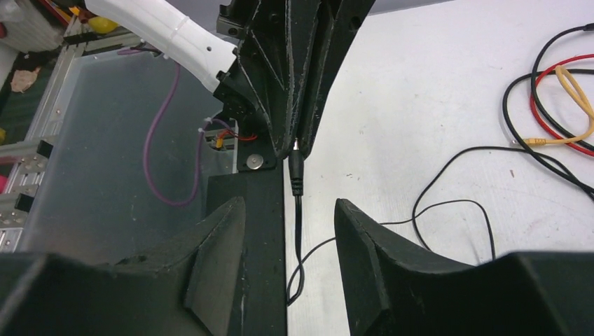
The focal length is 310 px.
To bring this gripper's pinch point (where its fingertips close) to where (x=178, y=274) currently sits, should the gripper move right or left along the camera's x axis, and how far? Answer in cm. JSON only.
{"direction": "left", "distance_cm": 2.2}

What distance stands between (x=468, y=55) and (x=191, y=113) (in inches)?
21.30

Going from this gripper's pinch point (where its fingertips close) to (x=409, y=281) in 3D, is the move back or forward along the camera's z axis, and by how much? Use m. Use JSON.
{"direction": "back", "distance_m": 0.093}

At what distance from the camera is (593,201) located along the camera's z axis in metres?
0.408

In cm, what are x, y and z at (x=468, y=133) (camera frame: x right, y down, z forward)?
(28.0, -5.5, 48.5)

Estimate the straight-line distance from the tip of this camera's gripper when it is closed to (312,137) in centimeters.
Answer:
4.3

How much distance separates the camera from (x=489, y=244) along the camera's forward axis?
16.11 inches

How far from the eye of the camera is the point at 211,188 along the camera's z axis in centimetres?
52.9

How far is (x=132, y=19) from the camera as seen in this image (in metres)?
0.400

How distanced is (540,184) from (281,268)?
393 mm

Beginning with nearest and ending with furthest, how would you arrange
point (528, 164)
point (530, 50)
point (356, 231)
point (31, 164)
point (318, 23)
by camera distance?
point (356, 231), point (318, 23), point (528, 164), point (530, 50), point (31, 164)

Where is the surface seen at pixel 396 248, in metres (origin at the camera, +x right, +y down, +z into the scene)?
(0.028, 0.022, 0.084)

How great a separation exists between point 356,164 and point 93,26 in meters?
0.788

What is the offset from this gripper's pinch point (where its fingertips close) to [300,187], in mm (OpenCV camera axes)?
(6, -7, 18)

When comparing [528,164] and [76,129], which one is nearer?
[528,164]

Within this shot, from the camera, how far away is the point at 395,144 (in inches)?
19.76

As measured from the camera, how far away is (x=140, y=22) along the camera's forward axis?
40.1cm

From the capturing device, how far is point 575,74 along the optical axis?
1.619ft

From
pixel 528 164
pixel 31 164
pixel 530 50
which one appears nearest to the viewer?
pixel 528 164

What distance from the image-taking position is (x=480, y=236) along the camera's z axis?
41.6 centimetres

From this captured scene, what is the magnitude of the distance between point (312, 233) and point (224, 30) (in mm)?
338

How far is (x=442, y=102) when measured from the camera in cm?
51.9

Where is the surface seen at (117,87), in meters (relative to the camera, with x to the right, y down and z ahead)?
(-0.411, -0.185, 0.698)

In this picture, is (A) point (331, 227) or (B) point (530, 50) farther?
(B) point (530, 50)

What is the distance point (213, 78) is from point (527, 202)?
48.0 centimetres

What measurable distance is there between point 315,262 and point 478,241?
226 millimetres

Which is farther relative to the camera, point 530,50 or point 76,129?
point 76,129
